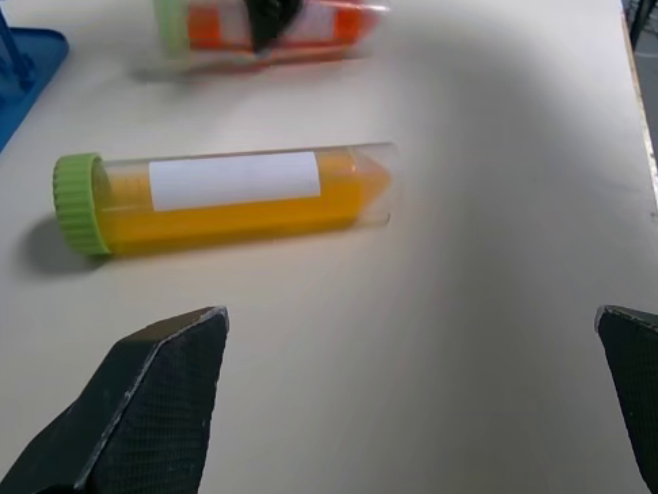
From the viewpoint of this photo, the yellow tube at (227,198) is 19.0 centimetres away.
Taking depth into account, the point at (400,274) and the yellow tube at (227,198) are 6.7 centimetres apart.
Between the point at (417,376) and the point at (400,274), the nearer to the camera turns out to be the point at (417,376).
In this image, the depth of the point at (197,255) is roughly 20.3 centimetres.
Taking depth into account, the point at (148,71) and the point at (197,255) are 13.5 centimetres apart.
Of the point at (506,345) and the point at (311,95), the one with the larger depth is the point at (311,95).
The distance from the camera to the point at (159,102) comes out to 27.0 centimetres.
